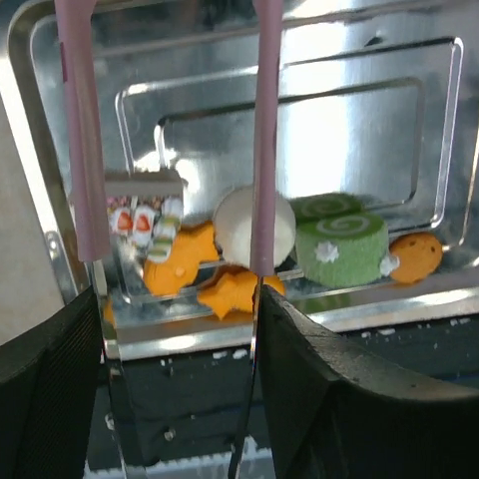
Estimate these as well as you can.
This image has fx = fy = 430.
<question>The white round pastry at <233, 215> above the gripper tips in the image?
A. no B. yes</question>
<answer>B</answer>
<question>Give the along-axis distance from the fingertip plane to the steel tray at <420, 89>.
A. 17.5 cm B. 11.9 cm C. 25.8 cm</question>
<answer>A</answer>
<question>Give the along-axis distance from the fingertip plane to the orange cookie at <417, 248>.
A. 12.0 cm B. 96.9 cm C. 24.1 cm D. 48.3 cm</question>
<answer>A</answer>
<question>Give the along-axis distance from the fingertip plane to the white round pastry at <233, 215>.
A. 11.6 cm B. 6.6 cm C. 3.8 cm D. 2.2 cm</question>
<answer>A</answer>
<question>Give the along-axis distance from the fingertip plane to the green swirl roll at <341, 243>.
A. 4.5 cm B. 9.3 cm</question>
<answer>B</answer>
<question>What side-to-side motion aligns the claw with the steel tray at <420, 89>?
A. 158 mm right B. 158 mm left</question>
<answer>A</answer>
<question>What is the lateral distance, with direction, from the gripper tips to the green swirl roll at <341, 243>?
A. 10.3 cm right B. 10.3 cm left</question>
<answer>A</answer>
